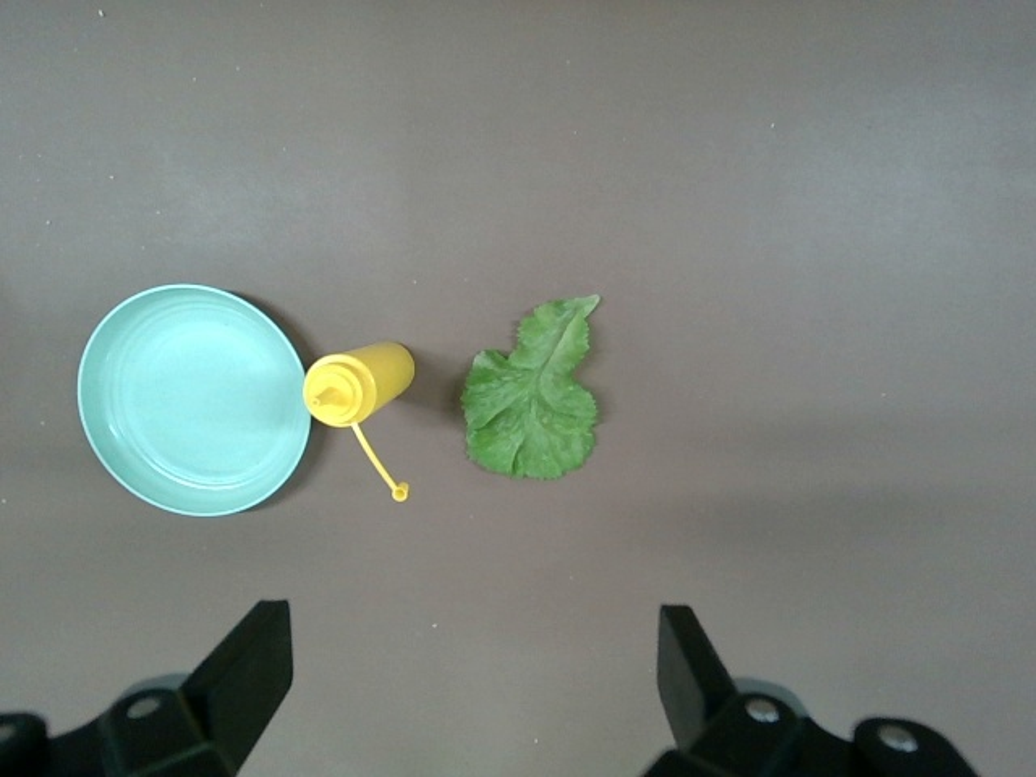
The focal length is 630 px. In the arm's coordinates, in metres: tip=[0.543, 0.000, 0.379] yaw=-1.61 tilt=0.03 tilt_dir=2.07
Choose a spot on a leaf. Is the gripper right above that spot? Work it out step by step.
Leaf: pixel (530, 416)
Where the gripper would land: (518, 402)
Error right in the picture ≈ 0.010 m
Error up in the picture ≈ -0.013 m
Picture right, in the arm's axes = (cos(yaw), sin(yaw)) = (cos(-1.61), sin(-1.61)) = (-0.039, -0.999)
Picture up, in the arm's axes = (-sin(yaw), cos(yaw)) = (0.999, -0.039)
Move = error right * picture right + error up * picture up = 0.010 * (-0.039, -0.999) + (-0.013) * (0.999, -0.039) = (-0.013, -0.009) m
Goal = tip + move = (0.543, 0.000) + (-0.013, -0.009) = (0.530, -0.009) m
Length of the move = sqrt((-0.013)^2 + (-0.009)^2) = 0.016 m
Lined up (within 0.02 m)? 0.016 < 0.02, so yes
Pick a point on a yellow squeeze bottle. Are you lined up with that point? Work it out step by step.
Yellow squeeze bottle: pixel (350, 384)
Where the gripper would land: (518, 402)
Error right in the picture ≈ -0.100 m
Error up in the picture ≈ 0.034 m
Picture right, in the arm's axes = (cos(yaw), sin(yaw)) = (cos(-1.61), sin(-1.61)) = (-0.039, -0.999)
Picture up, in the arm's axes = (-sin(yaw), cos(yaw)) = (0.999, -0.039)
Move = error right * picture right + error up * picture up = -0.100 * (-0.039, -0.999) + 0.034 * (0.999, -0.039) = (0.038, 0.099) m
Goal = tip + move = (0.543, 0.000) + (0.038, 0.099) = (0.581, 0.099) m
Length of the move = sqrt(0.038^2 + 0.099^2) = 0.106 m
Lined up (within 0.02 m)? 0.106 >= 0.02, so no
